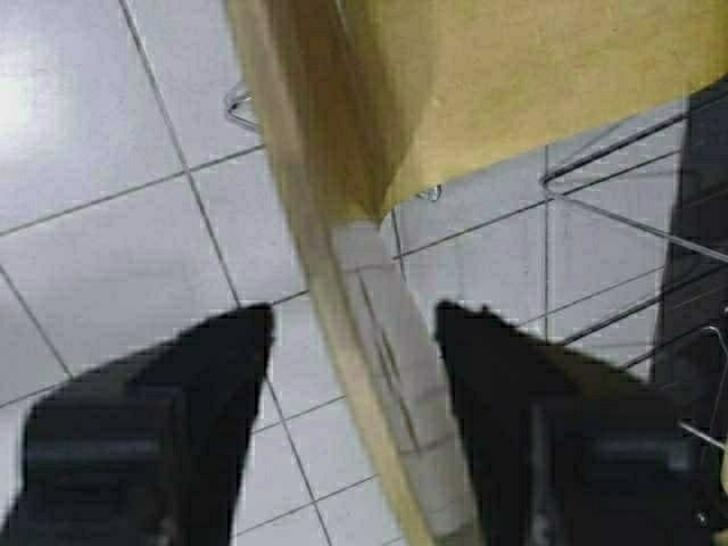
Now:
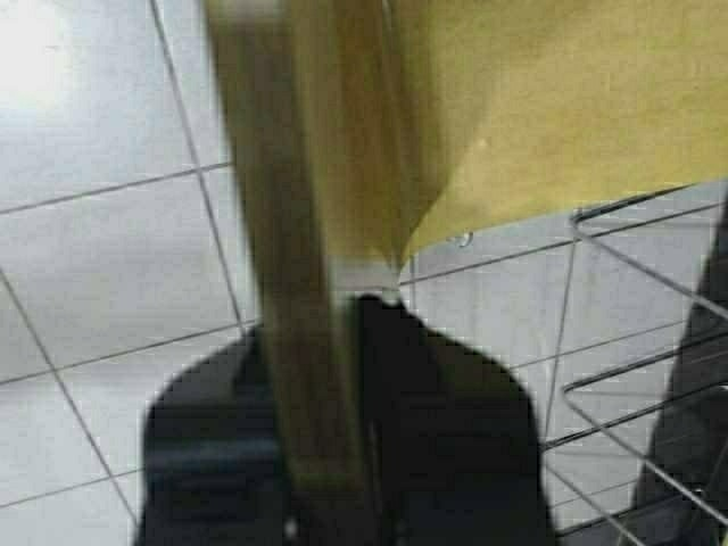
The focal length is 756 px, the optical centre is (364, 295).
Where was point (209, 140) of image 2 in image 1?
[194, 141]
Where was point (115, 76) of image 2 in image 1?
[100, 91]
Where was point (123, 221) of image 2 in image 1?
[122, 227]
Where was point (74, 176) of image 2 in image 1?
[72, 190]
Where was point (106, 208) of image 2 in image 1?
[105, 217]
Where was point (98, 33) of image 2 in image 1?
[80, 53]
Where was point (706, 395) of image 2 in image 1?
[696, 337]
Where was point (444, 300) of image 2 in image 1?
[431, 272]
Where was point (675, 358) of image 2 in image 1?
[658, 305]
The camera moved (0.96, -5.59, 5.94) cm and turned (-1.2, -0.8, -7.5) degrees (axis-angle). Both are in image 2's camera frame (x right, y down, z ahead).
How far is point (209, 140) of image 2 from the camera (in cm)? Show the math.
Match in image 1: (194, 141)
Lens distortion: small
Without the rotation = (194, 141) rotated by (1.2, 0.8, 7.5) degrees = (227, 105)
Shift in y = 105 - 140 = -35 px
Pixels from centre = 105 - 295 = -190 px
Depth = (focal length * move down - pixels from centre * move ahead) / shift = (756 * (-5.59) - (-190) * 5.94) / (-35) = (-4226.04 - (-1128.6)) / (-35) = -3097.44 / (-35) = 88.5 cm
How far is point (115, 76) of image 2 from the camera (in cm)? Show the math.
Match in image 1: (100, 91)
Lens distortion: small
Without the rotation = (100, 91) rotated by (1.2, 0.8, 7.5) degrees = (140, 43)
Shift in y = 43 - 76 = -33 px
Pixels from centre = 43 - 295 = -252 px
Depth = (focal length * move down - pixels from centre * move ahead) / shift = (756 * (-5.59) - (-252) * 5.94) / (-33) = (-4226.04 - (-1496.88)) / (-33) = -2729.16 / (-33) = 82.7 cm
